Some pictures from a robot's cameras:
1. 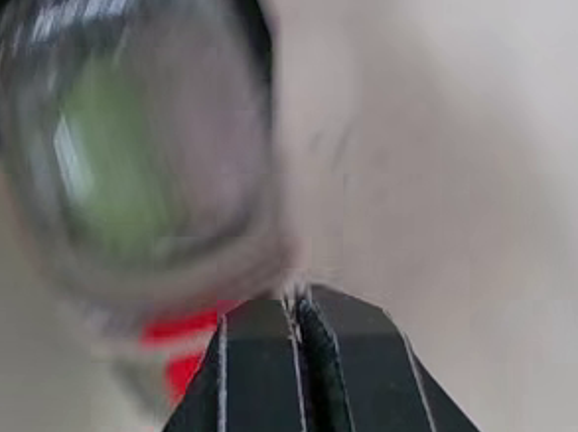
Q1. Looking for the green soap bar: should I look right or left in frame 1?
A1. left

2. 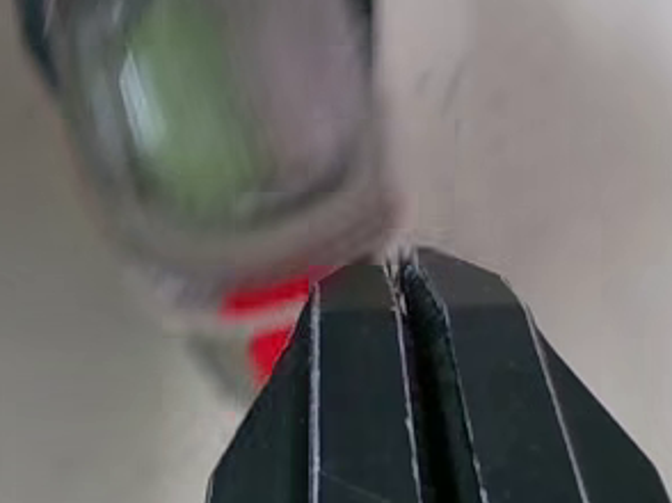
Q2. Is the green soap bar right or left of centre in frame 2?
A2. left

